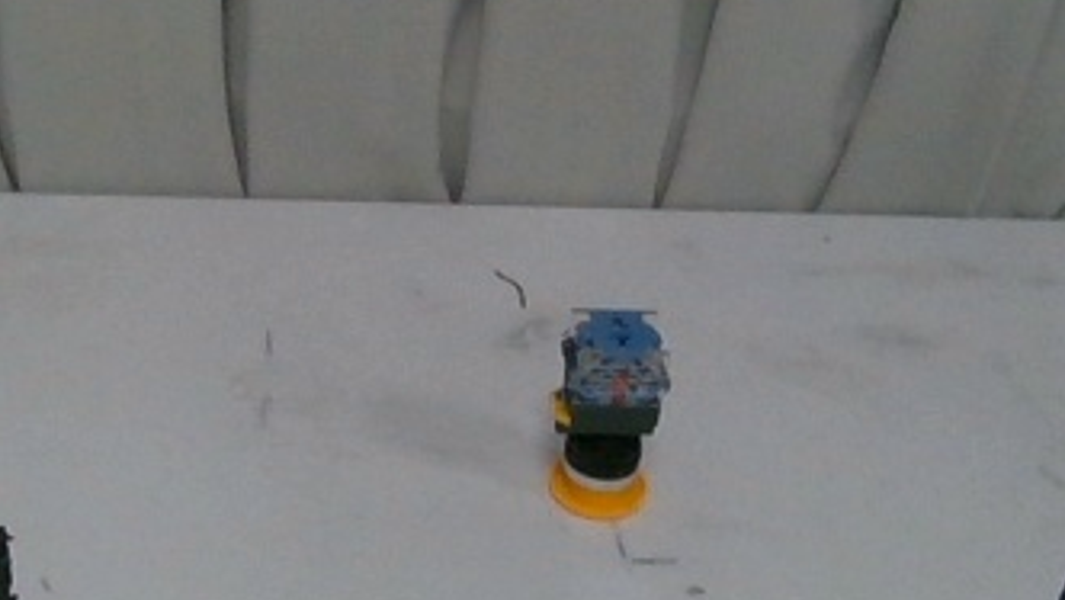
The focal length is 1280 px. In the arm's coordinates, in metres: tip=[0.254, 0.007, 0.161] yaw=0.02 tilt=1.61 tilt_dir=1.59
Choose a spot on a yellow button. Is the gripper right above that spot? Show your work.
Yellow button: at (604, 418)
Where the gripper would land: below the picture
Gap right in the picture ≈ 0.074 m
Gap up in the picture ≈ 0.309 m
Picture right, in the arm's axes = (cos(yaw), sin(yaw)) = (cos(0.02), sin(0.02)) = (1.000, 0.020)
Picture up, in the arm's axes = (-sin(yaw), cos(yaw)) = (-0.020, 1.000)
Move = gap right * picture right + gap up * picture up = 0.074 * (1.000, 0.020) + 0.309 * (-0.020, 1.000) = (0.068, 0.310) m
New position = tip + move = (0.254, 0.007) + (0.068, 0.310) = (0.322, 0.317) m
Length of the move = sqrt(0.068^2 + 0.310^2) = 0.317 m
Lined up (within 0.02 m)? 0.317 >= 0.02, so no
